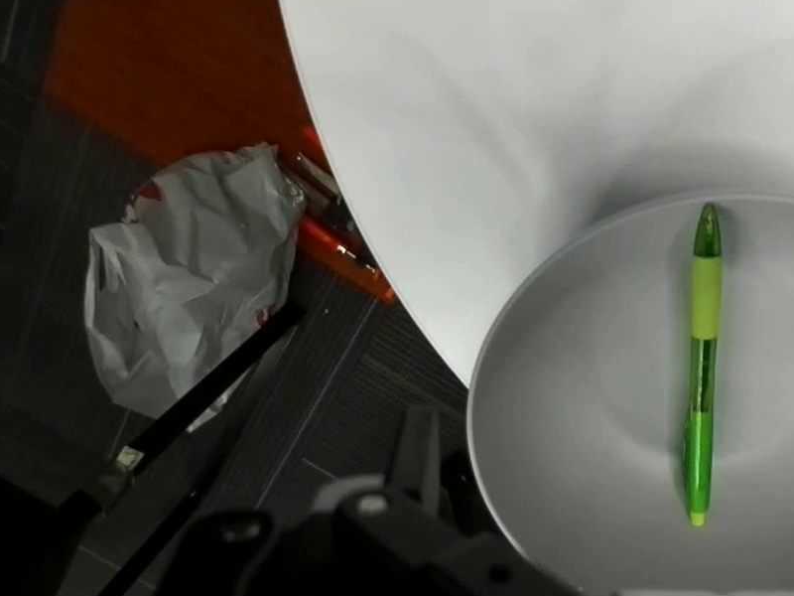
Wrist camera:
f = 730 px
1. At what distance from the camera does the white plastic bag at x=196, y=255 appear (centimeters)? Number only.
89.2
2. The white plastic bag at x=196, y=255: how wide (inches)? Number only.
9.3
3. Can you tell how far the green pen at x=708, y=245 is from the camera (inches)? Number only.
10.3
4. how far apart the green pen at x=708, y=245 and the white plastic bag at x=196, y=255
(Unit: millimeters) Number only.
773
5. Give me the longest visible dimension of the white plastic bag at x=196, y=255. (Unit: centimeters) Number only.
34.6
